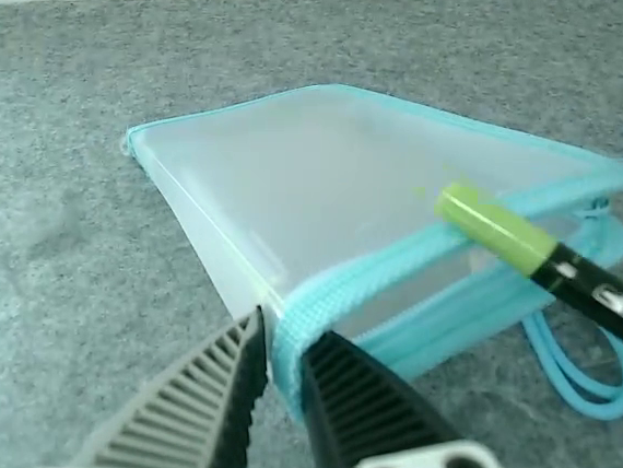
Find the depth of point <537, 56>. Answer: 32.1 cm.
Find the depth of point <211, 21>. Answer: 35.5 cm.
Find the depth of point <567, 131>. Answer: 27.6 cm.
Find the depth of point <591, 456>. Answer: 17.7 cm.
